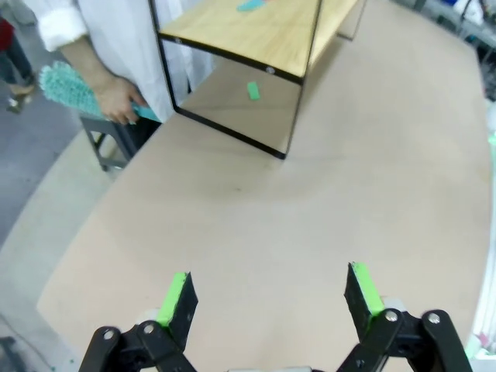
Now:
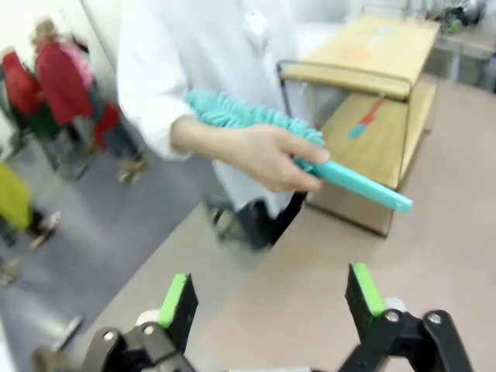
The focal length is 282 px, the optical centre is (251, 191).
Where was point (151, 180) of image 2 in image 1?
[39, 104]
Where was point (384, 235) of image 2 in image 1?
[282, 155]
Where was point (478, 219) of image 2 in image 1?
[415, 148]
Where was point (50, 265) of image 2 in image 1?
out of view
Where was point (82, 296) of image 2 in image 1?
out of view
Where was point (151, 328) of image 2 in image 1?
on the gripper
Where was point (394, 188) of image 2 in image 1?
[301, 76]
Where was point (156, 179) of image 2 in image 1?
[44, 103]
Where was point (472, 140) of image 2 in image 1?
[406, 59]
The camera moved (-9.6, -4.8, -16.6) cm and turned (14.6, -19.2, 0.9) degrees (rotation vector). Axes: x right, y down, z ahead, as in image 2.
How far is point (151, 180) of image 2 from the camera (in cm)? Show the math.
Match in image 1: (39, 104)
Lens distortion: too large to triangulate
Depth ≈ 232.3 cm
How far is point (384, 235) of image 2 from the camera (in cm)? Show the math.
Match in image 1: (282, 155)
Lens distortion: too large to triangulate
Depth ≈ 54.9 cm
